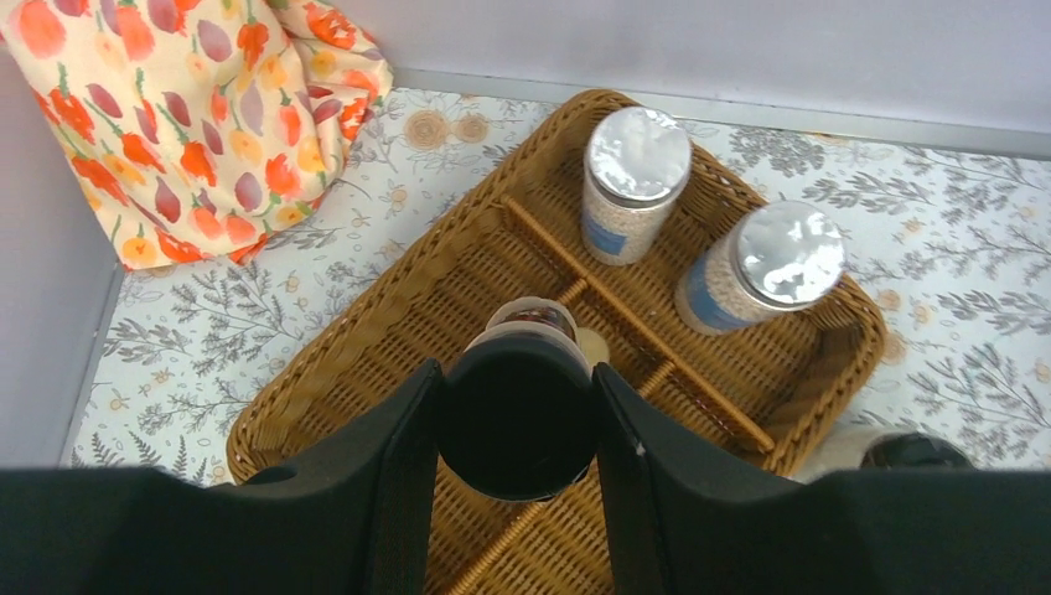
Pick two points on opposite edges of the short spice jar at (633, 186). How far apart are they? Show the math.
Physical size ≈ 5.5 cm
Edge pixels: (584, 184), (682, 188)
Apparent size = √((682 - 584)² + (188 - 184)²) = 98 px
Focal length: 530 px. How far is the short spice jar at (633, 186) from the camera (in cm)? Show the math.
Distance from the camera = focal length · physical size / apparent size = 530 · 5.5 / 98 = 29.7 cm
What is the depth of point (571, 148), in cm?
44.5
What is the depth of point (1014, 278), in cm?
43.4
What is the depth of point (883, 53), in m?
0.40
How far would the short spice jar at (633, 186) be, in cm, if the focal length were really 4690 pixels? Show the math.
Distance from the camera = focal length · physical size / apparent size = 4690 · 5.5 / 98 = 263.2 cm
